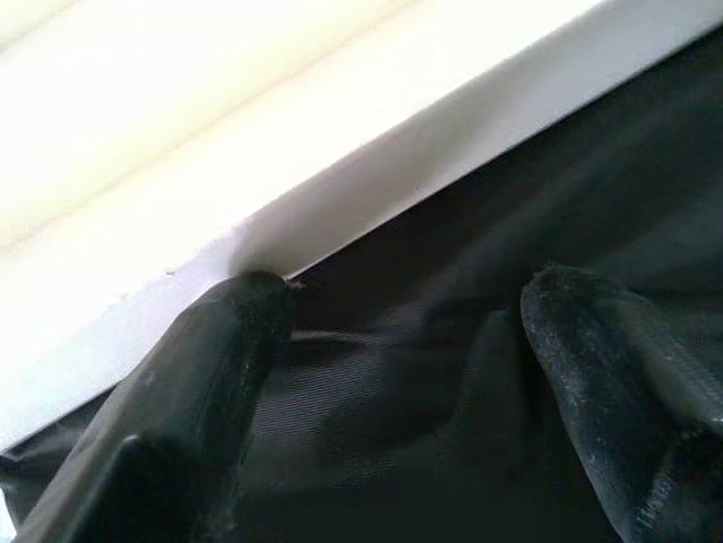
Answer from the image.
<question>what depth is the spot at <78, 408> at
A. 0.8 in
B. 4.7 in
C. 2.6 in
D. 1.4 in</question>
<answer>B</answer>
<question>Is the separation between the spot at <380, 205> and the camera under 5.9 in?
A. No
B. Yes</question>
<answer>B</answer>
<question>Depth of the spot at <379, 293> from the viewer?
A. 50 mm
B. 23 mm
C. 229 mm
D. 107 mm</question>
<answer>D</answer>
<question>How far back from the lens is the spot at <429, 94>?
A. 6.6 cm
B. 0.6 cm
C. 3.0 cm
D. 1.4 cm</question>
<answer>A</answer>
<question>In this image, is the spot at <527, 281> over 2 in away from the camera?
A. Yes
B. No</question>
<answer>A</answer>
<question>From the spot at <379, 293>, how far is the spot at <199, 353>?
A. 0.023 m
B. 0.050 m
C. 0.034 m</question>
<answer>B</answer>
